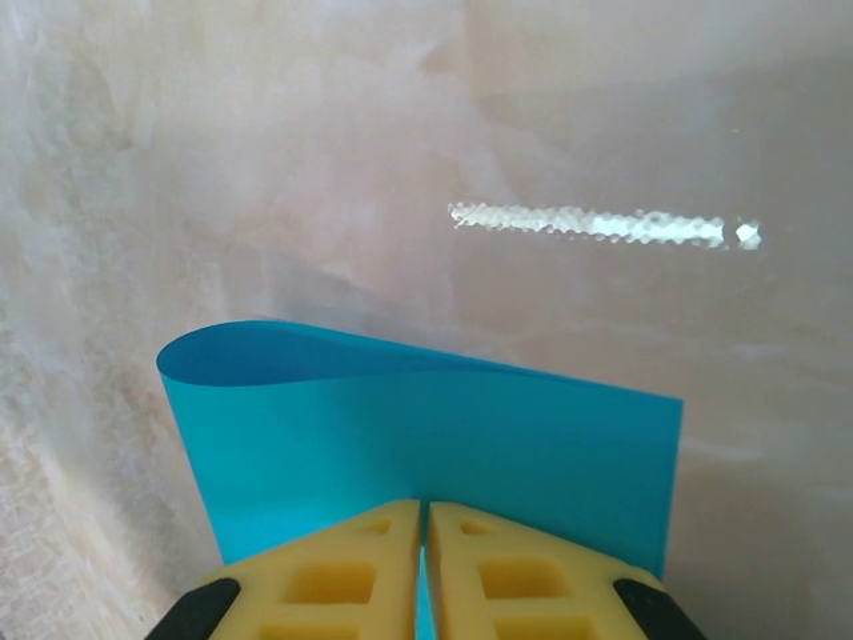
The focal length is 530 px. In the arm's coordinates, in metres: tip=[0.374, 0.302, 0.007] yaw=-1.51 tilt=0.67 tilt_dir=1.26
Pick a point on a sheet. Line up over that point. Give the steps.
Sheet: pixel (440, 427)
Spot straight below the gripper: (430, 523)
Gap right in the image ≈ 0.004 m
Gap up in the image ≈ 0.021 m
Image right, in the arm's axes = (cos(yaw), sin(yaw)) = (cos(-1.51), sin(-1.51)) = (0.061, -0.998)
Image up, in the arm's axes = (-sin(yaw), cos(yaw)) = (0.998, 0.061)
Move = gap right · image right + gap up · image up = 0.004 · (0.061, -0.998) + 0.021 · (0.998, 0.061) = (0.021, -0.003) m
New position = tip + move = (0.374, 0.302) + (0.021, -0.003) = (0.395, 0.299) m
Length of the move = √(0.021² + (-0.003)²) = 0.021 m
Lined up before moving (within 0.02 m)? 0.021 ≥ 0.02, so no
